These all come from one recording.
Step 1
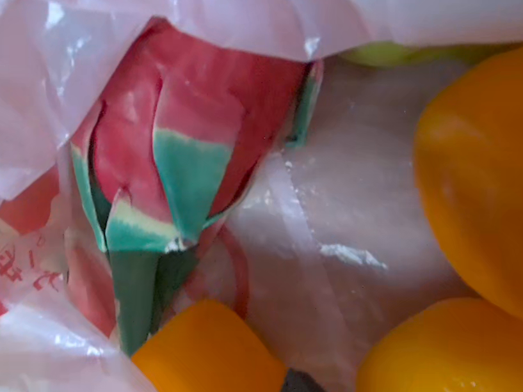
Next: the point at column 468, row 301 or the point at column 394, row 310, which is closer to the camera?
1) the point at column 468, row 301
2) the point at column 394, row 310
1
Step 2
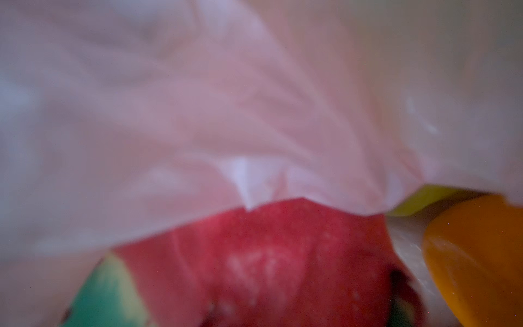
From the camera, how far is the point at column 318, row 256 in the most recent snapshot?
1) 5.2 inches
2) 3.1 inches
2
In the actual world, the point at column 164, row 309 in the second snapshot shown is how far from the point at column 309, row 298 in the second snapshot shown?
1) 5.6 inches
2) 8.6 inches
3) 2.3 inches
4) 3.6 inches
3
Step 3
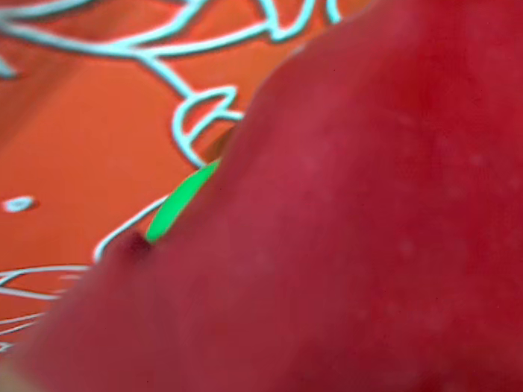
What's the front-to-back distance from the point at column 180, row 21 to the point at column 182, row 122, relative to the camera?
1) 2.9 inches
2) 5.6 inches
1
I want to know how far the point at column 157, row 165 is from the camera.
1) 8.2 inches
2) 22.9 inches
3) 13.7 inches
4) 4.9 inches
3
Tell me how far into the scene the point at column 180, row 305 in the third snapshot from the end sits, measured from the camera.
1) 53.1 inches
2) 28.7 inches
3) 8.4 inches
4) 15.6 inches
3
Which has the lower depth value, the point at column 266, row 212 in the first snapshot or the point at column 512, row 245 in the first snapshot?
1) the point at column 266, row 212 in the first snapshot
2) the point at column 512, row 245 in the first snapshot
2
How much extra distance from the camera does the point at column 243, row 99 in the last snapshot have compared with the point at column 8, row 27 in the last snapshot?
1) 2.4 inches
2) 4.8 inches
1
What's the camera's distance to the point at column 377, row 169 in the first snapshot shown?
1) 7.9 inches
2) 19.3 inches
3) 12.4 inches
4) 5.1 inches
1
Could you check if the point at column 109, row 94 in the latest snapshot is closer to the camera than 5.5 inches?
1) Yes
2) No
2
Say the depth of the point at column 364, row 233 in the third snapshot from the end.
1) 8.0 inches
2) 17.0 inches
1
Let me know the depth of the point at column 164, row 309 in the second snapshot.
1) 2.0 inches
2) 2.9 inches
2
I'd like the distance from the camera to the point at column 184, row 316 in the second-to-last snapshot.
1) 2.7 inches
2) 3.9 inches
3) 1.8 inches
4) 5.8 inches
1
